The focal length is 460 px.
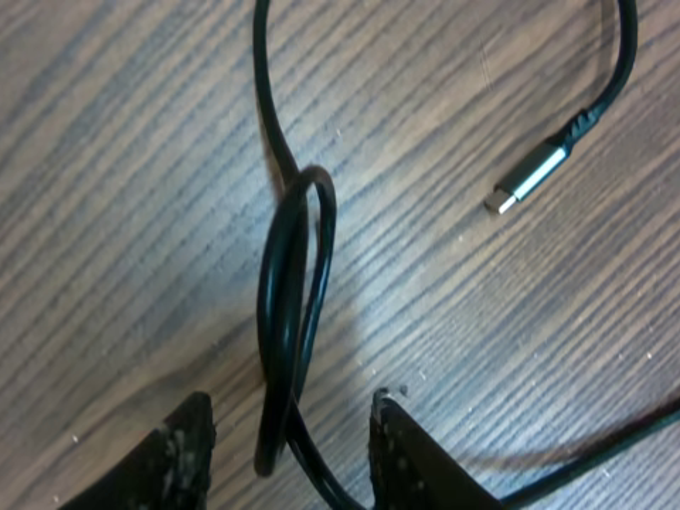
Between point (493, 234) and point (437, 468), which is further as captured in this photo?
point (493, 234)

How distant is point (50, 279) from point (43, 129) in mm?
53

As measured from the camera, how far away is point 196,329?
151mm

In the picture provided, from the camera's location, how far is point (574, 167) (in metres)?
0.172

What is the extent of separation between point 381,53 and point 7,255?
0.149 m

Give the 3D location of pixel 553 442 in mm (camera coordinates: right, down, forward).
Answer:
(71, 63, 161)

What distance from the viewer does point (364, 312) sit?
158mm

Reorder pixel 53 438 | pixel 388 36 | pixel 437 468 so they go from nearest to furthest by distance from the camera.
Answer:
pixel 437 468, pixel 53 438, pixel 388 36

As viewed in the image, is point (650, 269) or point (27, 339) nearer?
point (27, 339)

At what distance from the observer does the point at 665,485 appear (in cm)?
16.4

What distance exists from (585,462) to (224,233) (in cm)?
14.4

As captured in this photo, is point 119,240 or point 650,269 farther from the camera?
point 650,269

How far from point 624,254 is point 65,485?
0.206 meters

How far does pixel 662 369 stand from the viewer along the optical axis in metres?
0.168

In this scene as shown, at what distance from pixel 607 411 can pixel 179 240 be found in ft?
0.516

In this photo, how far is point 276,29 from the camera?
6.50 inches

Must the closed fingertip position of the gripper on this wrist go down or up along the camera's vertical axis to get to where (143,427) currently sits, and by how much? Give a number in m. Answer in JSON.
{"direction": "down", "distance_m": 0.023}

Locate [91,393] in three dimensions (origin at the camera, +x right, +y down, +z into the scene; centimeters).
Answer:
(-8.2, 4.6, 14.5)

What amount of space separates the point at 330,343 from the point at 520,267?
7.1cm

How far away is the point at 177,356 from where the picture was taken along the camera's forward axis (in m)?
0.150

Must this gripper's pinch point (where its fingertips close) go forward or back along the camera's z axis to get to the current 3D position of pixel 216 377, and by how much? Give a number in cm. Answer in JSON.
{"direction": "forward", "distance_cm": 5.6}

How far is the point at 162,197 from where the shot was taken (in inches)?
6.08

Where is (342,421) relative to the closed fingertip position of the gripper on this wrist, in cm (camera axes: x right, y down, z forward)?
(1.0, 2.2, 5.9)

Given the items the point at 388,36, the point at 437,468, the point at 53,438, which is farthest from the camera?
the point at 388,36

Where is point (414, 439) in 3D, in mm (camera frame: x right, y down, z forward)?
(12, 29, 74)

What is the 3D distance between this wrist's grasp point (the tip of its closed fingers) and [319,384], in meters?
0.060

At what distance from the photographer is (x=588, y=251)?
0.169m
